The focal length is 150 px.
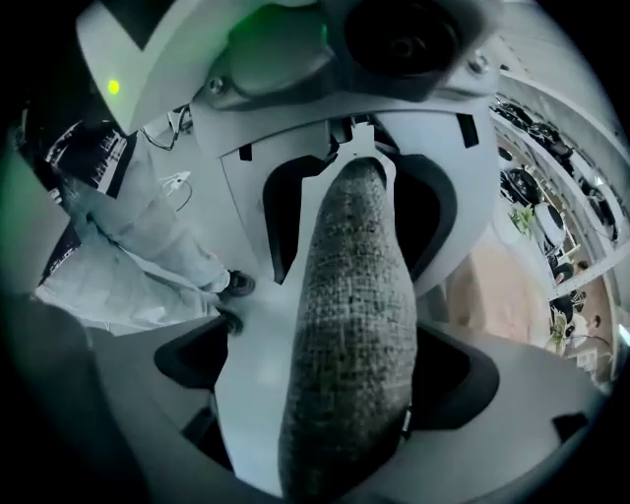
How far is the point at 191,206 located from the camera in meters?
1.029

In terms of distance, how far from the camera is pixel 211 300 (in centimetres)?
73.5

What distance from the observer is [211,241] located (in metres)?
0.907

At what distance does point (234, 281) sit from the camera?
2.410ft

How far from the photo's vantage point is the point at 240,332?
676 millimetres

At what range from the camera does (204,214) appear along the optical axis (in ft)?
3.282

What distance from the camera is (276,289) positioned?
782 mm

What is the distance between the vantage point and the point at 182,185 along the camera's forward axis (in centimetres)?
113.0

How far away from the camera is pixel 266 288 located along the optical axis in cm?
78.7
